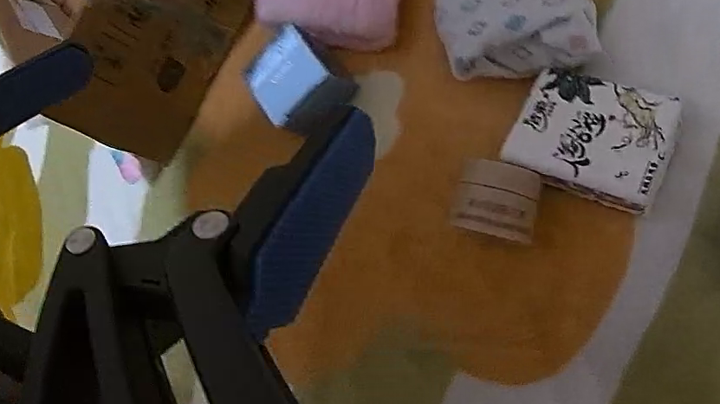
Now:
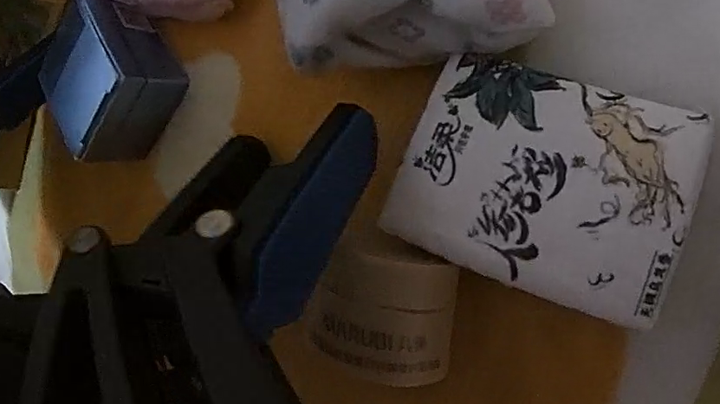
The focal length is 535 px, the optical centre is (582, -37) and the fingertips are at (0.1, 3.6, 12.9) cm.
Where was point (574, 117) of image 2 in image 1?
[610, 97]
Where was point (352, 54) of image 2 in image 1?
[486, 67]
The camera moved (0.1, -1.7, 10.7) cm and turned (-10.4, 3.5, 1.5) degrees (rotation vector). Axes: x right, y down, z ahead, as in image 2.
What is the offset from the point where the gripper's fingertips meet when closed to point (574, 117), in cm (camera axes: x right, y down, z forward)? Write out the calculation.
Match in image 1: (610, 97)
Lens distortion: small
Corrected for the turn = (610, 97) rotated by (10.4, -3.5, -1.5) degrees = (579, -3)
Parallax in y = -3 - 117 = -120 px
Pixels from centre = -3 - (-37) = 34 px
Depth = (focal length * move down - pixels from centre * move ahead) / parallax = (535 * (-1.7) - 34 * 10.7) / (-120) = (-909.5 - 363.8) / (-120) = -1273.3 / (-120) = 10.6 cm
Right of the camera ~ -0.2 cm
Down from the camera ~ 3.2 cm
From the fingertips = (right, down, depth) - fingertips = (-0.2, 3.2, 10.6) - (0.1, 3.6, 12.9) = (-0.3, -0.4, -2.3) cm
Between the fingers? maybe
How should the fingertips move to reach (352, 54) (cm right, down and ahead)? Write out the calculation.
Match in image 1: (486, 67)
Lens distortion: too large to triangulate
Depth ~ 11.0 cm
Right of the camera ~ -5.1 cm
Down from the camera ~ 2.0 cm
From the fingertips = (right, down, depth) - fingertips = (-5.1, 2.0, 11.0) - (0.1, 3.6, 12.9) = (-5.2, -1.6, -1.9) cm
Between the fingers? no
